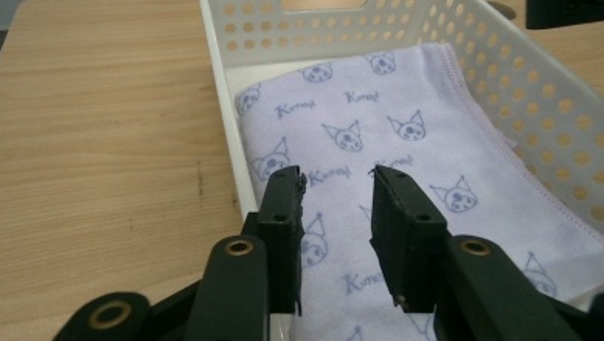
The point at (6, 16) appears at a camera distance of 108.2 centimeters.
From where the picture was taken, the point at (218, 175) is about 23.0 centimeters away.
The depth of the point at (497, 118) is 25.2 centimeters.
